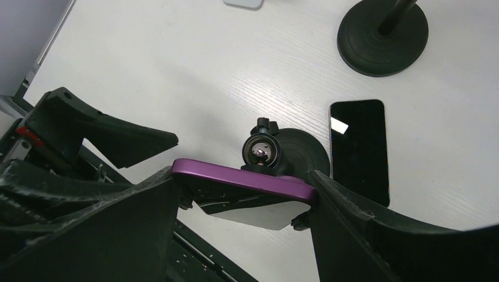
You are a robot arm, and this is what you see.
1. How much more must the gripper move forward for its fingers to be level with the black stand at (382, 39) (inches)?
9.1 inches
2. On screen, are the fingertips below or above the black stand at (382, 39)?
Below
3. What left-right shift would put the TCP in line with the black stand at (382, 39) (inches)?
Right 7.0 inches
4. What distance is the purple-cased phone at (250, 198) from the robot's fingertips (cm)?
2.9 centimeters
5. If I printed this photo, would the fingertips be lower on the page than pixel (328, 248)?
No
